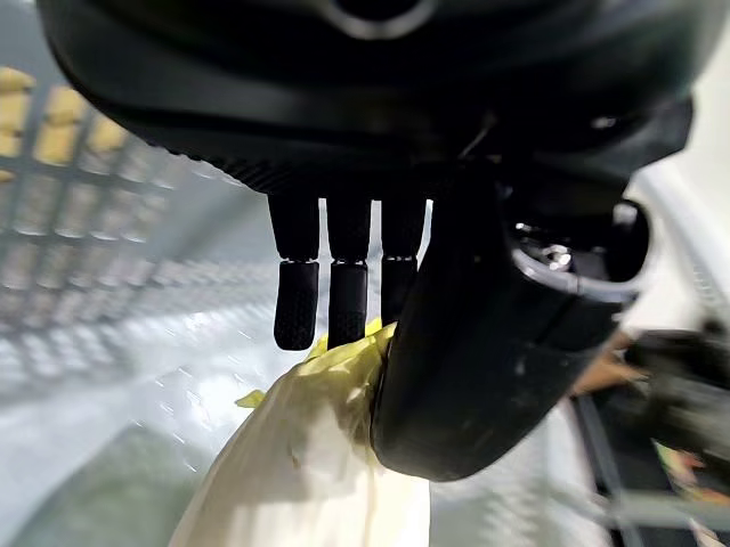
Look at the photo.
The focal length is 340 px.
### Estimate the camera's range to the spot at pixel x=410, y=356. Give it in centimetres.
Roughly 7.2 cm

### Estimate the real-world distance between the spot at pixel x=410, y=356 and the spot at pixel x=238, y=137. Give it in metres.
Roughly 0.052 m

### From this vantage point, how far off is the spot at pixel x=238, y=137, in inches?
Roughly 2.4 in

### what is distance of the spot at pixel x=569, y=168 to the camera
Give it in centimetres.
Roughly 5.5 cm

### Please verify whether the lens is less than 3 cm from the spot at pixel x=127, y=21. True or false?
False

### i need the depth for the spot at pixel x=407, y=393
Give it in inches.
Roughly 2.9 in

